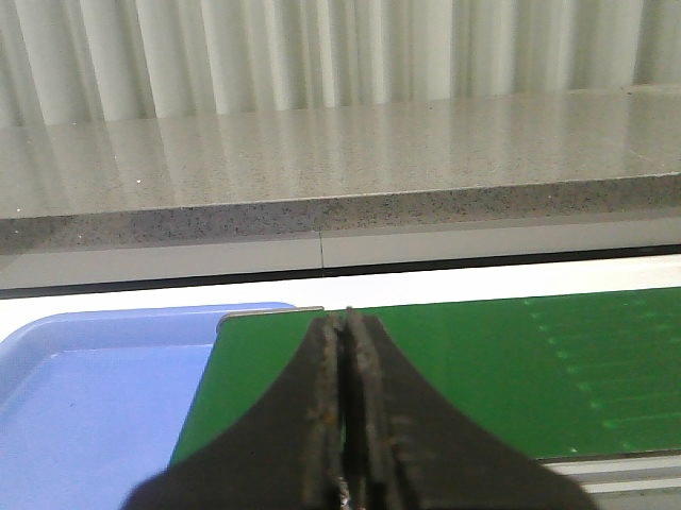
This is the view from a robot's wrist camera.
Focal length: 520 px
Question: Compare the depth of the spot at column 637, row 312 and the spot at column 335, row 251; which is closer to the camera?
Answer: the spot at column 637, row 312

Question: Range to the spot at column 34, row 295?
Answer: about 0.551m

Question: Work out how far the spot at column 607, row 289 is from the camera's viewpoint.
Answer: about 0.492m

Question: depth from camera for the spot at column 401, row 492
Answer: about 0.052m

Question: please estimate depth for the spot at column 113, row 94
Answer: about 0.960m

